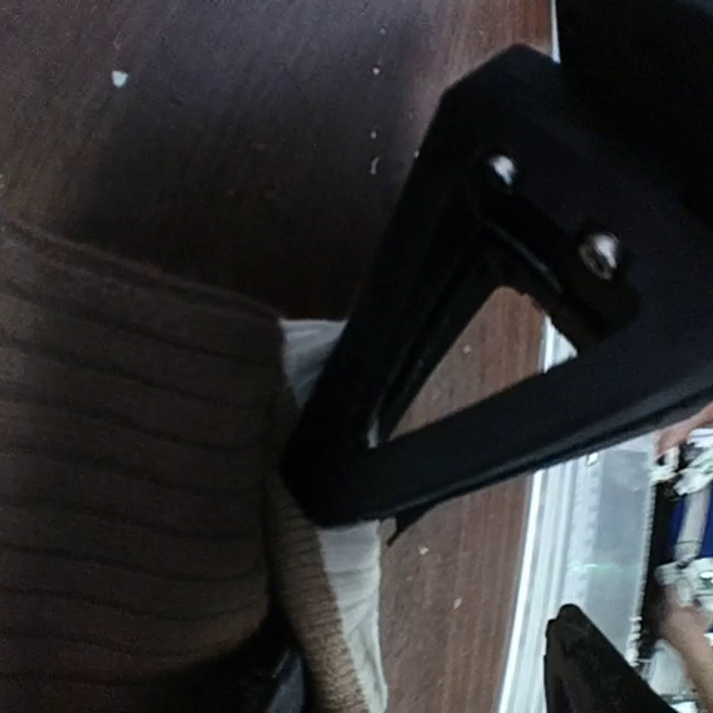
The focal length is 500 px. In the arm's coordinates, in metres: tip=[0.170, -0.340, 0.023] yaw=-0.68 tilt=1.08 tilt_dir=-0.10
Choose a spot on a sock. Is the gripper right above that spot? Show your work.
Sock: pixel (92, 492)
Going straight down, the gripper lands at: (346, 604)
Offset right in the picture ≈ -0.059 m
Offset up in the picture ≈ 0.033 m
Picture right, in the arm's axes = (cos(yaw), sin(yaw)) = (cos(-0.68), sin(-0.68)) = (0.778, -0.629)
Picture up, in the arm's axes = (-sin(yaw), cos(yaw)) = (0.629, 0.778)
Move = offset right * picture right + offset up * picture up = -0.059 * (0.778, -0.629) + 0.033 * (0.629, 0.778) = (-0.025, 0.063) m
Target = tip + move = (0.170, -0.340) + (-0.025, 0.063) = (0.145, -0.277) m
Distance to move = sqrt((-0.025)^2 + 0.063^2) = 0.068 m
Lined up (within 0.02 m)? 0.068 >= 0.02, so no
